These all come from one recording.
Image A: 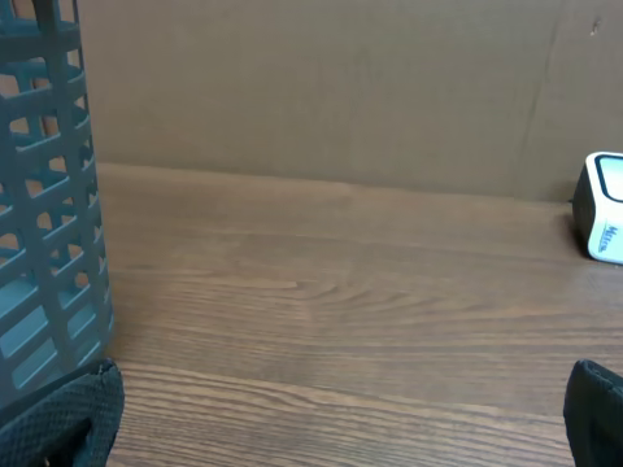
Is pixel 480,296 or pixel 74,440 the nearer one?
Looks like pixel 74,440.
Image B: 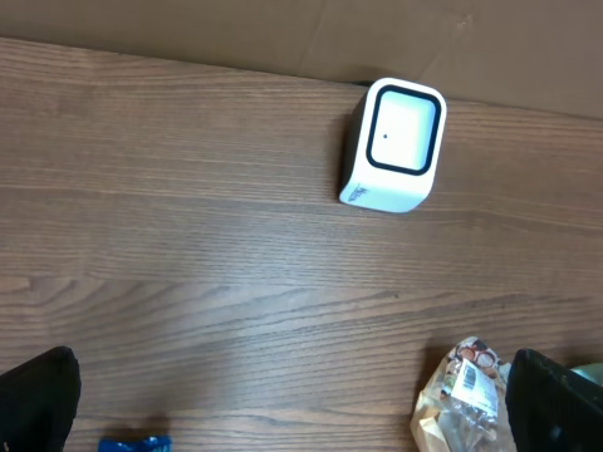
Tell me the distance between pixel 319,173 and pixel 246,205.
About 0.094 m.
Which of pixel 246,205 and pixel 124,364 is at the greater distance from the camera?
Pixel 246,205, I'd say.
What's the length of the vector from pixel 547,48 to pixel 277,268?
Estimated: 0.386 m.
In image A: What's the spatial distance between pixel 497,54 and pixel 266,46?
I'd say 0.299 m.
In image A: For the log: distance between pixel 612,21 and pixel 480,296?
They're about 0.376 m apart.
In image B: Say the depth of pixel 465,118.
Somewhere near 0.543 m.
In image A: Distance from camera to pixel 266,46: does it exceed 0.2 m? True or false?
True
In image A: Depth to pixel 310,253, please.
I'd estimate 0.459 m.
